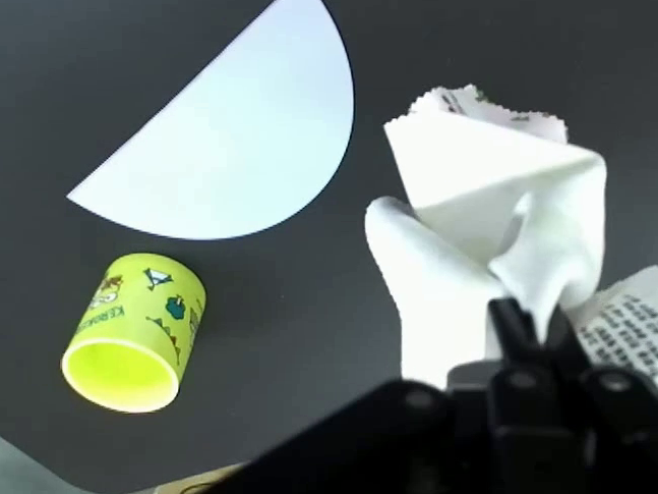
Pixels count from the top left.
Taking the cup as reference, the white cloth at (527, 263) appears on the right side in the photo.
the cup is the destination; in depth from the camera, the white cloth at (527, 263) goes farther
